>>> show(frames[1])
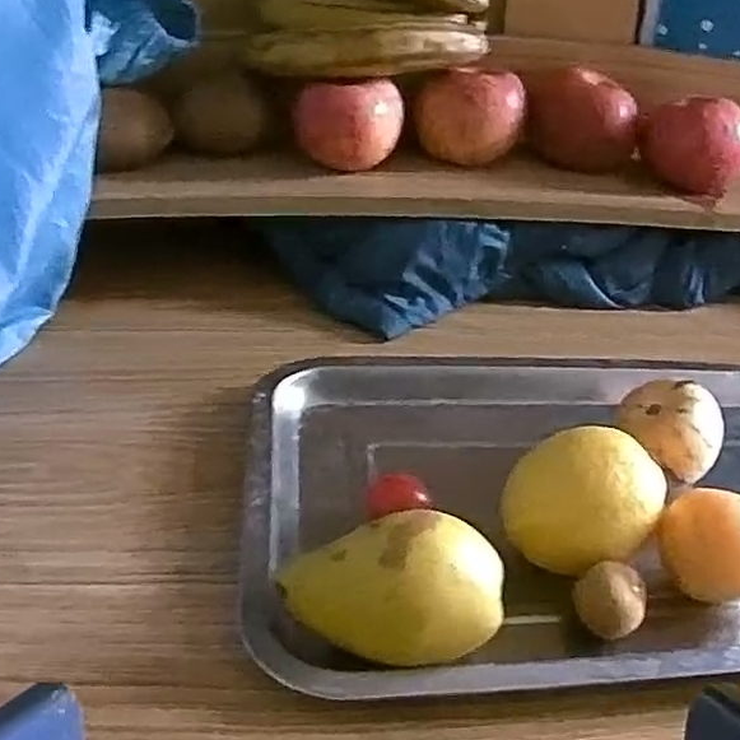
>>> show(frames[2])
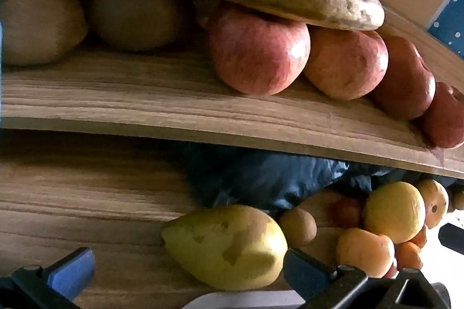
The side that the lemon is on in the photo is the right.
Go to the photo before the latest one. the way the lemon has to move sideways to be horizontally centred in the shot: left.
